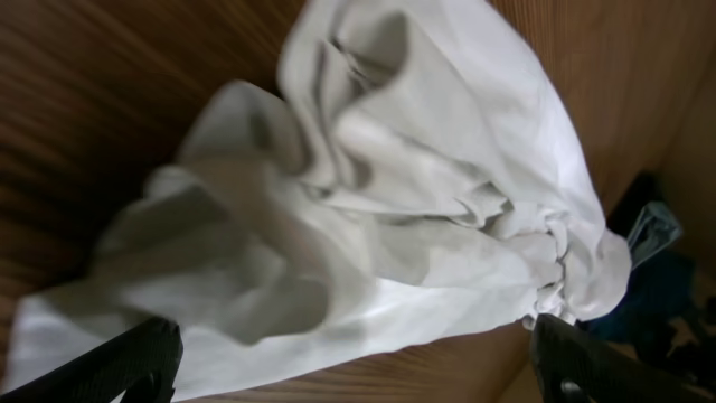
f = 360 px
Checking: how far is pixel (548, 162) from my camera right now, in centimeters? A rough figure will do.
22 cm

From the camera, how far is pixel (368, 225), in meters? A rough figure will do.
0.12 m

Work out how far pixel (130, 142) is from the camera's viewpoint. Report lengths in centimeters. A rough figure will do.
8 cm

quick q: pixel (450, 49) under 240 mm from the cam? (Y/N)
Y

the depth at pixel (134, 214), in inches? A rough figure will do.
4 in

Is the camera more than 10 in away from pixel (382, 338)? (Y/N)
N

